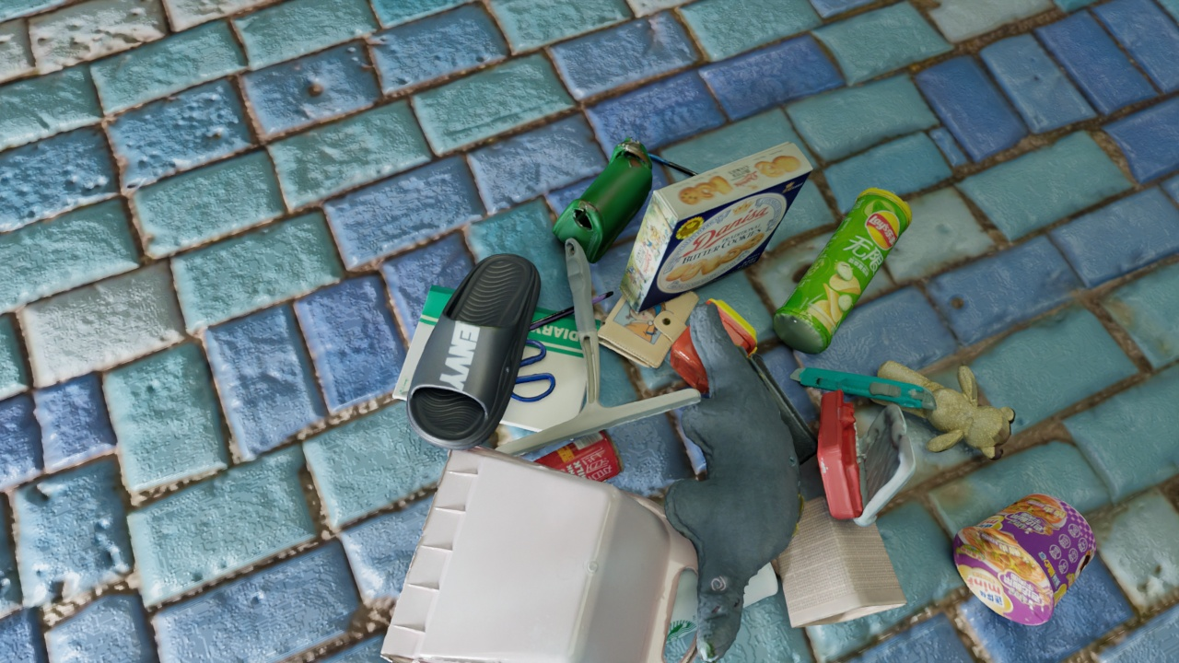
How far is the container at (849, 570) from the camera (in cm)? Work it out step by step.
Endpoints: (819, 496), (850, 620)
Actual size ~ 12.7 cm
Size in the image = sqrt((850 - 819)**2 + (620 - 496)**2) = 128 px
Focal length ~ 850 px
Depth = focal length * actual size / size in the image = 850 * 12.7 / 128 = 84.3 cm
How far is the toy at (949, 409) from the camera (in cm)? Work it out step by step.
Endpoints: (879, 367), (1001, 453)
Actual size ~ 16.7 cm
Size in the image = sqrt((1001 - 879)**2 + (453 - 367)**2) = 149 px
Depth = focal length * actual size / size in the image = 850 * 16.7 / 149 = 95.3 cm
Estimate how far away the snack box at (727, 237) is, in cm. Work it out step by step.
Endpoints: (631, 307), (801, 152)
Actual size ~ 25.5 cm
Size in the image = sqrt((801 - 631)**2 + (307 - 152)**2) = 230 px
Depth = focal length * actual size / size in the image = 850 * 25.5 / 230 = 94.2 cm
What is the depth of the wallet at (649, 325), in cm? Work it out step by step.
Endpoints: (692, 291), (643, 366)
Actual size ~ 10.5 cm
Size in the image = sqrt((692 - 643)**2 + (366 - 291)**2) = 90 px
Depth = focal length * actual size / size in the image = 850 * 10.5 / 90 = 99.2 cm
